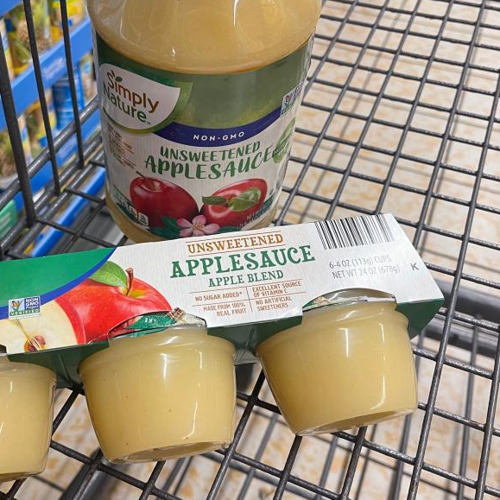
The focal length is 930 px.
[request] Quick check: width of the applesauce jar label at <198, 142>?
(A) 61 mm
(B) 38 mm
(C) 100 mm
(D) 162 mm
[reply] C
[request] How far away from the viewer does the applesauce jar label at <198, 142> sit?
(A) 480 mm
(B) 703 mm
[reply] A
